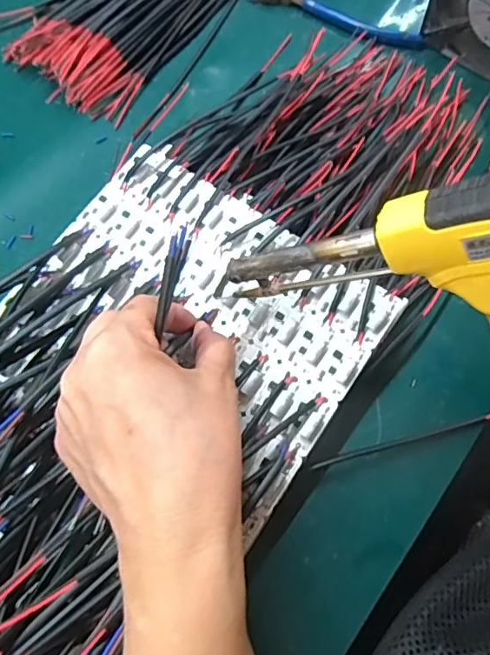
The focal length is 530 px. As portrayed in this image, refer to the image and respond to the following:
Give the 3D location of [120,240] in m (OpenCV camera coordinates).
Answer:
(-0.077, -0.054, 0.325)

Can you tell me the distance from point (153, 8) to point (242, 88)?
107mm

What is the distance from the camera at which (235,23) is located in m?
0.427

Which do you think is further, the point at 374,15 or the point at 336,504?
the point at 374,15

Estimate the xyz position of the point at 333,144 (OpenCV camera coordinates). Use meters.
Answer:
(0.061, -0.126, 0.352)

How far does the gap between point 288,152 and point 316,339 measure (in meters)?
0.130

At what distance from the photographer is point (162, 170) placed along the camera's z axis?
33.6 centimetres

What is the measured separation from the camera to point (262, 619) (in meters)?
0.292

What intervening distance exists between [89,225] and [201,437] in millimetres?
177

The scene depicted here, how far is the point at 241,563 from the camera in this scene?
0.700ft

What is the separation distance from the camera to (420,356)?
1.074 ft

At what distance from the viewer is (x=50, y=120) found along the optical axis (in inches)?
15.66

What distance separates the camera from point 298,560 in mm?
298

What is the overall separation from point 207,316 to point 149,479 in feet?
0.391

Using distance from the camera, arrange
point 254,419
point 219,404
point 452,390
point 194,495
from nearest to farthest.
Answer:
1. point 194,495
2. point 219,404
3. point 254,419
4. point 452,390

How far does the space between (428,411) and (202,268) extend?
0.158 meters

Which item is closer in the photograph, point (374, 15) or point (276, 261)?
point (276, 261)

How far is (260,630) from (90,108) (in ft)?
1.175

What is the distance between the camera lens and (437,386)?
322mm

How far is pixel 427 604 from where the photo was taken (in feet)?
1.039

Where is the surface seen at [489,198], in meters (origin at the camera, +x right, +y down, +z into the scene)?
(0.091, -0.048, 0.190)

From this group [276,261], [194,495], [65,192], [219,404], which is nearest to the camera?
[194,495]
